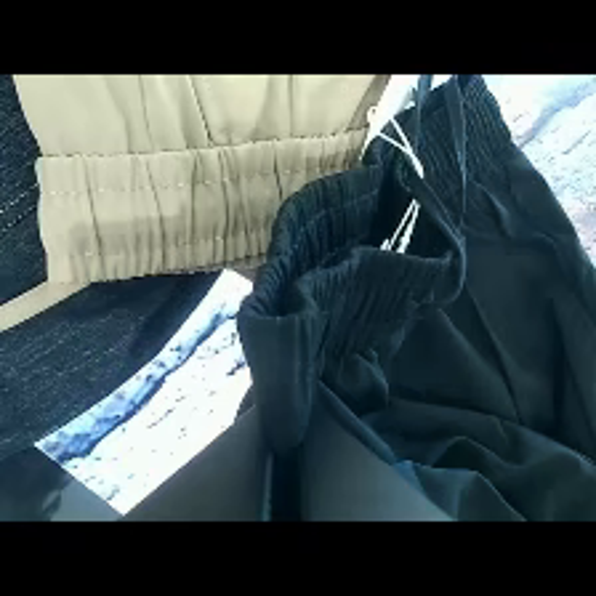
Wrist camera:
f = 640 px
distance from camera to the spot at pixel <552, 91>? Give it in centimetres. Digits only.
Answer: 45.4
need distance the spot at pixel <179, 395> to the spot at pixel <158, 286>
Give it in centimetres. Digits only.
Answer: 5.9
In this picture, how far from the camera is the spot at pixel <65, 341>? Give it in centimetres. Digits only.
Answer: 30.0
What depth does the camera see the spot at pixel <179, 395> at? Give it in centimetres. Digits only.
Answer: 32.9
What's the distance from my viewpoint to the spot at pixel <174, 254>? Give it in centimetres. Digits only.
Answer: 28.7
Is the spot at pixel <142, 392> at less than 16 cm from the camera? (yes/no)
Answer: no
